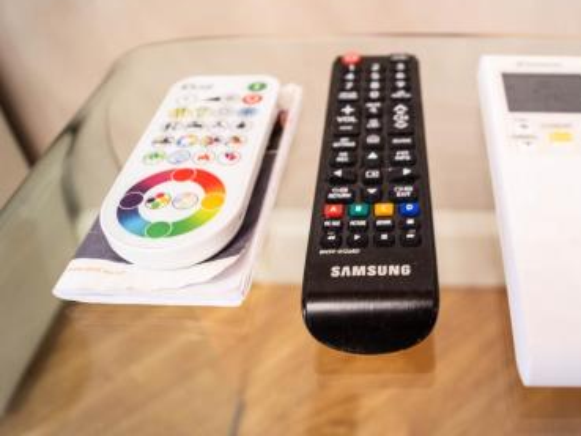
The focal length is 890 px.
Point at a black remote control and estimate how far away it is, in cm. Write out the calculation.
Position in the image: (370, 214)
Endpoints: (367, 353), (377, 57)
Apparent size = sqrt((377 - 367)^2 + (353 - 57)^2) = 296 px
Real size: about 11.8 cm
Depth = focal length * real size / apparent size = 890 * 11.8 / 296 = 35.5 cm
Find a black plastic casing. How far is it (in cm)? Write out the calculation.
Position in the image: (370, 295)
Endpoints: (367, 351), (377, 59)
Apparent size = sqrt((377 - 367)^2 + (351 - 59)^2) = 292 px
Real size: about 11.0 cm
Depth = focal length * real size / apparent size = 890 * 11.0 / 292 = 33.5 cm
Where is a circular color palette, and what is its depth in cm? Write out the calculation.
Position in the image: (162, 200)
Endpoints: (118, 218), (224, 189)
Apparent size = sqrt((224 - 118)^2 + (218 - 189)^2) = 110 px
Real size: about 4.4 cm
Depth = focal length * real size / apparent size = 890 * 4.4 / 110 = 35.6 cm
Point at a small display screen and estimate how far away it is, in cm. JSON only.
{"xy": [547, 93], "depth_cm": 41.3}
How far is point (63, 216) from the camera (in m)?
0.40
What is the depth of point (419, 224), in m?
0.35
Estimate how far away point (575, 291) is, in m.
0.33
